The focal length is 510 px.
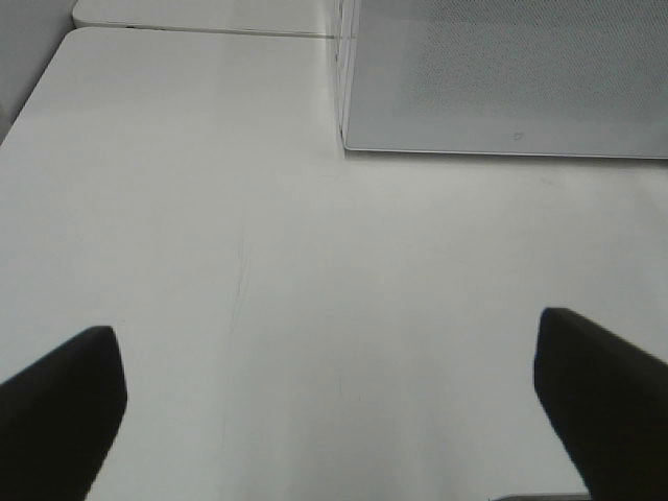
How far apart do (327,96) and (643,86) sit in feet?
1.04

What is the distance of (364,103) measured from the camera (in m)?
0.47

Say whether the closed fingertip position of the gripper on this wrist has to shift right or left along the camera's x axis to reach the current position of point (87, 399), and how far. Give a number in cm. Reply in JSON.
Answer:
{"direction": "left", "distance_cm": 4.9}

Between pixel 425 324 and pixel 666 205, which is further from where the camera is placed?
pixel 666 205

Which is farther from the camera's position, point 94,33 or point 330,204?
point 94,33

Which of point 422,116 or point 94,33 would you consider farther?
point 94,33

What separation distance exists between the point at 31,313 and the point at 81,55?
1.180 ft

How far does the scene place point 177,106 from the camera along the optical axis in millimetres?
571

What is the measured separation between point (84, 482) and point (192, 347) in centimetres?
29.2

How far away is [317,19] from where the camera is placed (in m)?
0.71

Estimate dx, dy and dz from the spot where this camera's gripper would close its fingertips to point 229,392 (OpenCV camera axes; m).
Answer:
(-0.073, 0.085, 0.245)

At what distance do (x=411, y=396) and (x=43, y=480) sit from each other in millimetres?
313

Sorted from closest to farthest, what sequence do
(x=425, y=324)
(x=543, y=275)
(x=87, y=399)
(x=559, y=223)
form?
(x=87, y=399)
(x=425, y=324)
(x=543, y=275)
(x=559, y=223)

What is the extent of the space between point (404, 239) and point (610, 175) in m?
0.24

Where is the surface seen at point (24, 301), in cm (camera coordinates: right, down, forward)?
(-23.8, 5.7, 40.3)

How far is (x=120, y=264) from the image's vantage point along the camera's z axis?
43.1cm

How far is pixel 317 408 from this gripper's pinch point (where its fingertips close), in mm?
260

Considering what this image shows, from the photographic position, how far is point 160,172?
50.4cm

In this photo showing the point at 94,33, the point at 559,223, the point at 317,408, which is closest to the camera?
the point at 317,408

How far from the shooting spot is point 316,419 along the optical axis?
14.10 inches

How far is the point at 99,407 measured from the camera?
10.9cm

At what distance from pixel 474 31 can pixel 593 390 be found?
385 millimetres

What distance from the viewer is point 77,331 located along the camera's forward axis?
0.39 metres

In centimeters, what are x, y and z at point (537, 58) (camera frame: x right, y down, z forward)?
(17.6, -14.5, 44.7)

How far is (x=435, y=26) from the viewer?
1.380 feet

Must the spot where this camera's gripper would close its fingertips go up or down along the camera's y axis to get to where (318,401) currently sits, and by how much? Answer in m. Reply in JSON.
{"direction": "down", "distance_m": 0.091}

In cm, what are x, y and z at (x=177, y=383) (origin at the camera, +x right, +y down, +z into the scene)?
(-11.0, 11.1, 36.8)
